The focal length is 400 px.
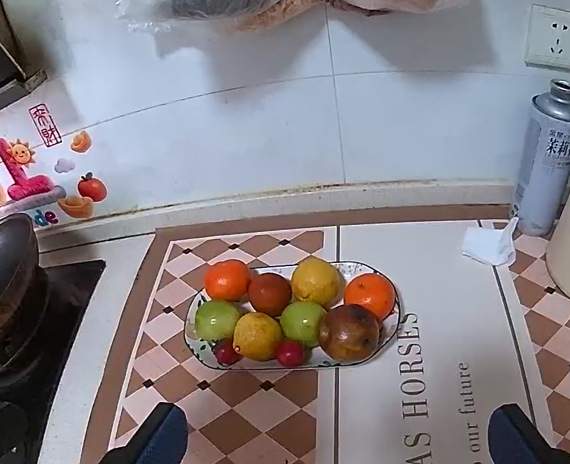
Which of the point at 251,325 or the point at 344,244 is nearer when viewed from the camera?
the point at 251,325

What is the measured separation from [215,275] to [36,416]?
14.28 inches

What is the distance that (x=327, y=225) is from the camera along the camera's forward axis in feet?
2.105

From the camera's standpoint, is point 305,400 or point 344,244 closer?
point 305,400

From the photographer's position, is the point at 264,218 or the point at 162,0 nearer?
the point at 162,0

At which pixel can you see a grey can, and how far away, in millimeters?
(548, 163), 456 millimeters

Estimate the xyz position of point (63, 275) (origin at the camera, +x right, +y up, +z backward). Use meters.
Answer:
(-0.439, -0.067, -0.696)

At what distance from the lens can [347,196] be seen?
641mm

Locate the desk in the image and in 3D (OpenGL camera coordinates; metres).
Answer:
(102, 324), at (-0.300, -0.136, -0.584)

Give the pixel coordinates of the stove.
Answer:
(70, 311)

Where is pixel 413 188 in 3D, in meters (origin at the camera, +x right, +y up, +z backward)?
(0.203, 0.074, -0.616)

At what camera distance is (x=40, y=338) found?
22.82 inches

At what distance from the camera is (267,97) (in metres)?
0.543

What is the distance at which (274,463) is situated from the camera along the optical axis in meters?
0.379

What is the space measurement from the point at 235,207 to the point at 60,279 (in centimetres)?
37.8

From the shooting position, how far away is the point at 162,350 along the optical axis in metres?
0.524

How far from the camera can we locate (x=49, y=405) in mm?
484

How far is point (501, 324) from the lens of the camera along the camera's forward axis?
44.7cm

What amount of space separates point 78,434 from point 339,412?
0.363 metres

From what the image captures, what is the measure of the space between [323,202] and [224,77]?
10.25 inches

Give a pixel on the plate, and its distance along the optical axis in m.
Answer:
(393, 320), 0.459 m
